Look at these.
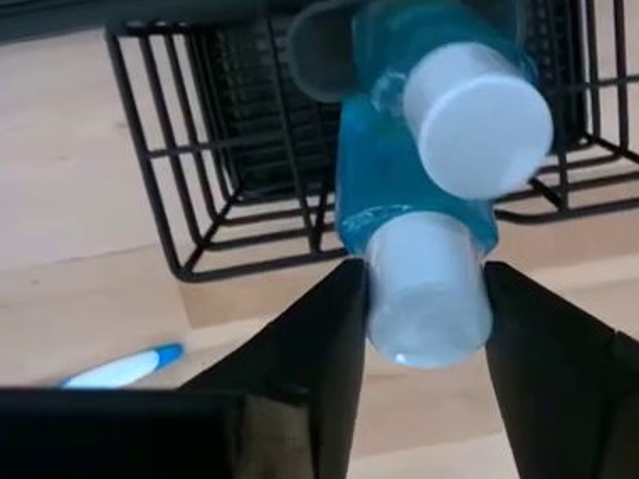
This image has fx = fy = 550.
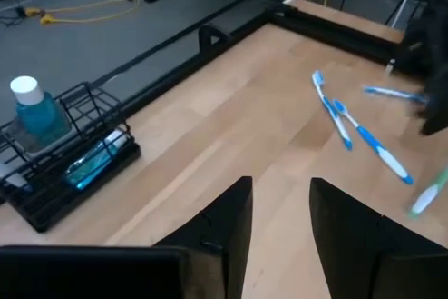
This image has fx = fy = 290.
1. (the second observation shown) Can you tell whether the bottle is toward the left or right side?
left
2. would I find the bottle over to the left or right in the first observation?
right
